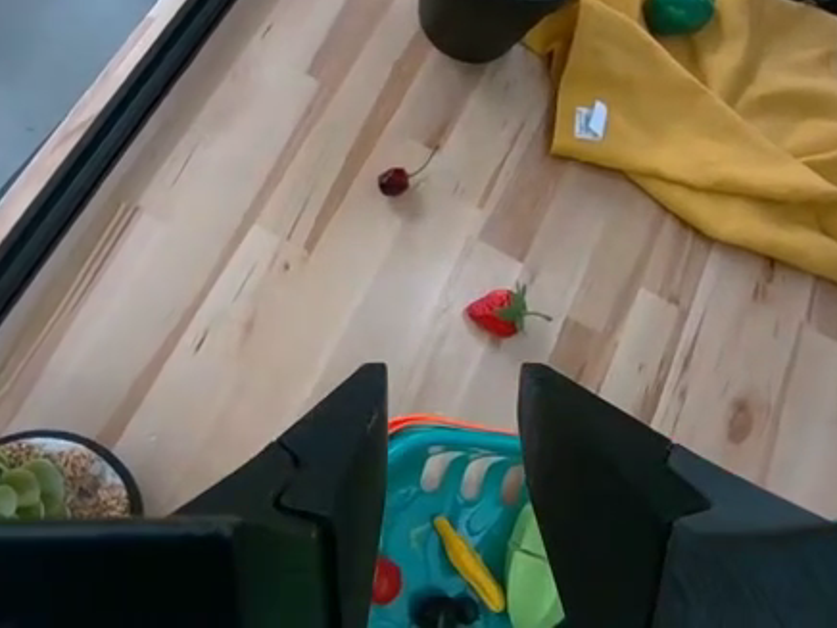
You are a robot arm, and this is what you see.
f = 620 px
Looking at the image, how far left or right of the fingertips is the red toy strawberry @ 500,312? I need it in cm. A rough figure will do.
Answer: Right 5 centimeters
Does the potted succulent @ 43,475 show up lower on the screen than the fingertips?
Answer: Yes
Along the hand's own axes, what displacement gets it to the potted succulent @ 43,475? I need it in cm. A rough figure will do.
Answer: Left 18 centimeters, down 13 centimeters, forward 15 centimeters
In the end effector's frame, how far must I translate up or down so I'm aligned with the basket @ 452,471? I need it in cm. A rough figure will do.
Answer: Down 19 centimeters
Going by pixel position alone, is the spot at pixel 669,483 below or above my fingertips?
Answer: Below
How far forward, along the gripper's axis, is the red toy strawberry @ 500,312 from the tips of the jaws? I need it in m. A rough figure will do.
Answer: 0.28 meters
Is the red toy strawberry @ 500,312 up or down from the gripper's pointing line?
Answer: Down
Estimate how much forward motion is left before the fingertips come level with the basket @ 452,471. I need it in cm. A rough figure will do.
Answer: 24 centimeters
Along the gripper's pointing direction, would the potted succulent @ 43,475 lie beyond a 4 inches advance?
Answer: Yes
